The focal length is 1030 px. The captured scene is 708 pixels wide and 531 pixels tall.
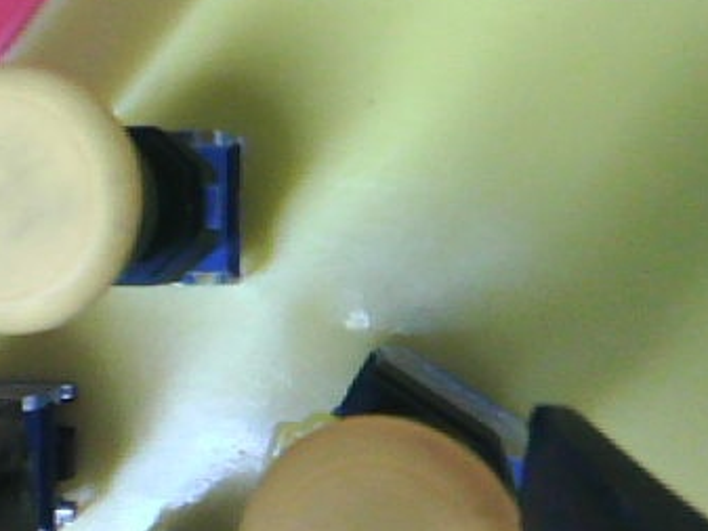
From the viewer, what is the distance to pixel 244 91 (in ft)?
0.714

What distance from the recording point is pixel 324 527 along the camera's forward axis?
0.446ft

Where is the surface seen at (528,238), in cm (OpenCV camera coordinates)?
(3.4, -0.6, 20.9)

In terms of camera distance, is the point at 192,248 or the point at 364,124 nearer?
the point at 192,248

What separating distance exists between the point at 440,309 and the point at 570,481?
0.111 metres

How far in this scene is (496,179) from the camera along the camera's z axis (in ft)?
0.689

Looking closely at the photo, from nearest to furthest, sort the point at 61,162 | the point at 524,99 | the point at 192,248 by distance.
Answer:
the point at 61,162 < the point at 192,248 < the point at 524,99

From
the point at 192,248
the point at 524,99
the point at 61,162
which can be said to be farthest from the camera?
the point at 524,99

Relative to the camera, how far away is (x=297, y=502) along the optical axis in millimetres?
137

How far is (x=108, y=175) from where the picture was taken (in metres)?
0.143

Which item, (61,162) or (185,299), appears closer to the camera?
(61,162)

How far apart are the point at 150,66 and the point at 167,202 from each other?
0.180 ft

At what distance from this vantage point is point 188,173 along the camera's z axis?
7.28 inches

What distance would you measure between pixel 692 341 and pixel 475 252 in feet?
0.143

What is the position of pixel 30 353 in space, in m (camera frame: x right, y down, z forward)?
(-0.071, 0.019, 0.225)

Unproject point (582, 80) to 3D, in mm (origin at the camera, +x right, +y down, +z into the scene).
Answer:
(45, -37, 207)

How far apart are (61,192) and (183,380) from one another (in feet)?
0.279

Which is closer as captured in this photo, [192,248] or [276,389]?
[192,248]

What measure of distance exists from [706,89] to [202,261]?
0.102m

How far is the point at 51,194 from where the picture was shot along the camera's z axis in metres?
0.143

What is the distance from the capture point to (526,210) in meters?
0.209

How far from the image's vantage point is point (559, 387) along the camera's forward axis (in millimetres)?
209

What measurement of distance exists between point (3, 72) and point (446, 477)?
0.083m
